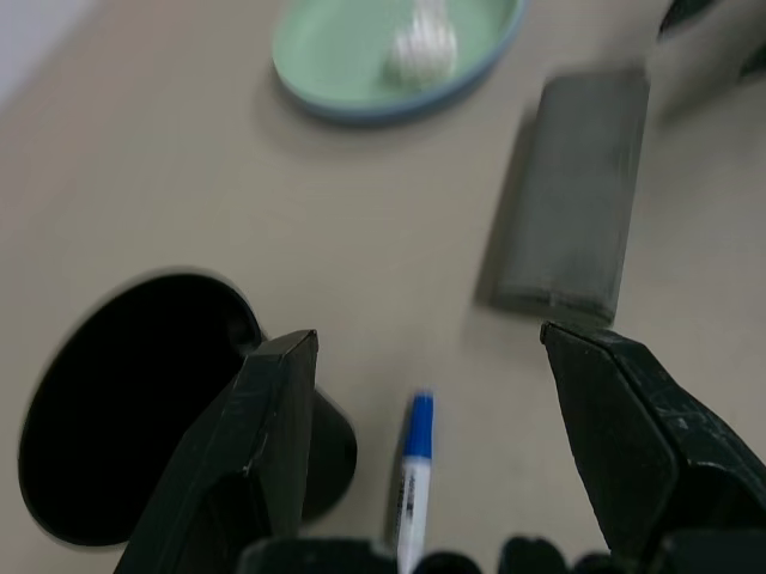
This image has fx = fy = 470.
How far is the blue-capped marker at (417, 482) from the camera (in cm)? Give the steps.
Real size: about 1.3 cm
Opposite edges: (399, 481), (429, 484)
Apparent size = sqrt((429 - 399)^2 + (484 - 481)^2) = 30 px
Distance = focal length * real size / apparent size = 470 * 1.3 / 30 = 20.4 cm
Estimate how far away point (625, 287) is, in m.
0.235
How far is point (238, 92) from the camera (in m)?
0.383
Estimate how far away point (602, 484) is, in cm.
7.6
